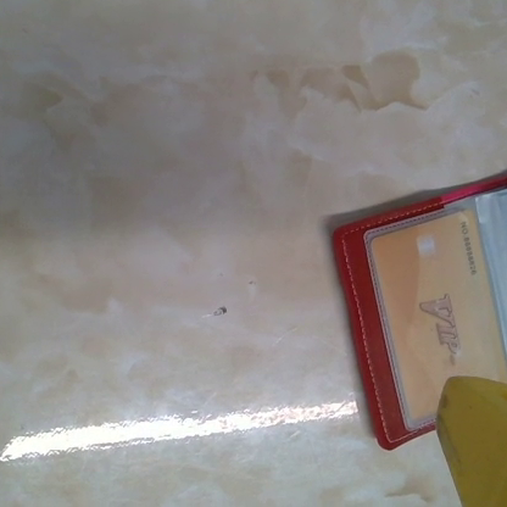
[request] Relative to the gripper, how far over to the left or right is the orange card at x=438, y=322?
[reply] right 10.2 centimetres
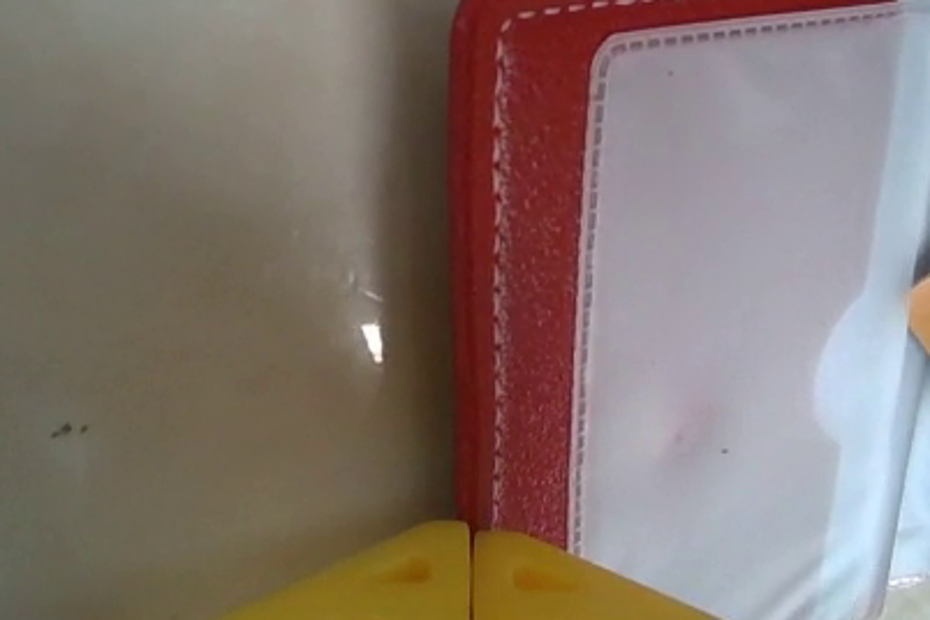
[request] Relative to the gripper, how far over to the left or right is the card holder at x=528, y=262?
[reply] right 0.5 centimetres
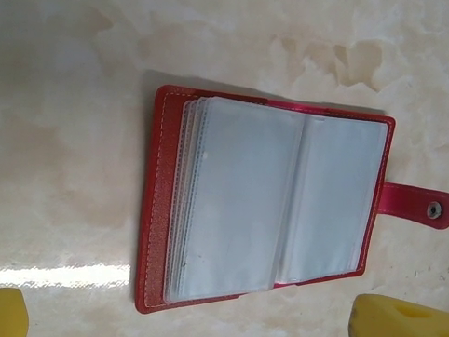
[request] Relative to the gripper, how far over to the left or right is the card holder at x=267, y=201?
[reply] right 4.0 centimetres
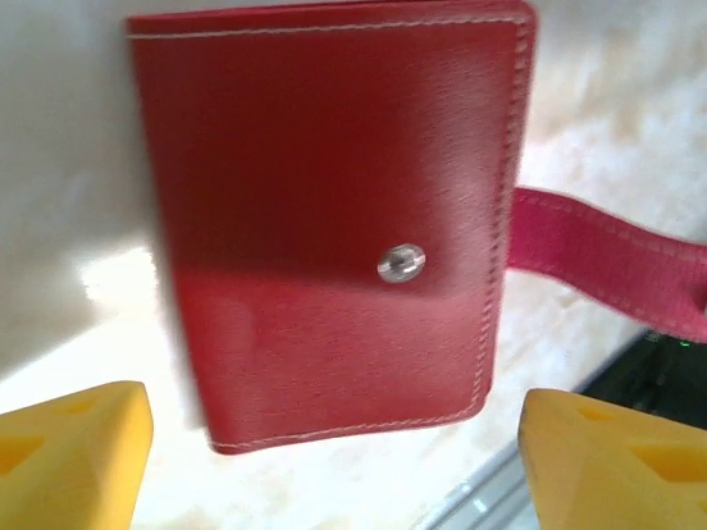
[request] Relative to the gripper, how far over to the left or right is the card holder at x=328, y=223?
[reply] left 0.2 centimetres
